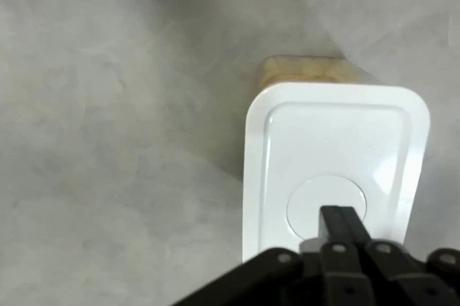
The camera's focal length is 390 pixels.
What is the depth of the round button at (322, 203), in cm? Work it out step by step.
Real size ≈ 5.0 cm
Opposite edges: (287, 217), (360, 190)
Size in the image = √((360 − 287)² + (217 − 190)²) = 78 px
Distance = focal length × real size ÷ size in the image = 390 × 5.0 ÷ 78 = 25.0 cm
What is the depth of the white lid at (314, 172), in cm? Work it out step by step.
Real size ≈ 10.7 cm
Opposite edges: (244, 170), (419, 176)
Size in the image = √((419 − 244)² + (176 − 170)²) = 175 px
Distance = focal length × real size ÷ size in the image = 390 × 10.7 ÷ 175 = 23.8 cm
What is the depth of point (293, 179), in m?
0.239
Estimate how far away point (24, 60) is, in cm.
35.4
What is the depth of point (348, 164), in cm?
23.5
